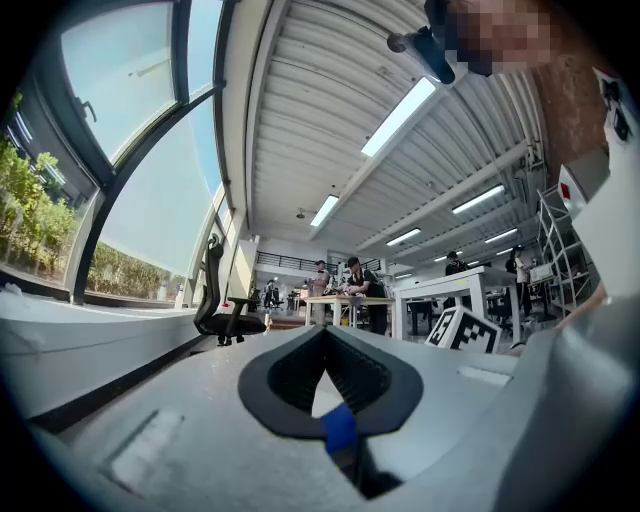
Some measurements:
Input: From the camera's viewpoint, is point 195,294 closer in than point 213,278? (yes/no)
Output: No.
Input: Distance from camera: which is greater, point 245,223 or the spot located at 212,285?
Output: Point 245,223.
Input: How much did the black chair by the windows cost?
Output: I can't tell its price from the photo.
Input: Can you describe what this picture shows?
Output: It is a wide fisheye view from a gripper in a bright, industrial-looking room, with large windows on the left, people around tables in the background, and long lights on the ceiling.
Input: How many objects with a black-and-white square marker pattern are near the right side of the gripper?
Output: There is one object with that kind of pattern.
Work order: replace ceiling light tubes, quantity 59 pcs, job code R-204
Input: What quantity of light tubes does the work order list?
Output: The work order lists 59 pcs.
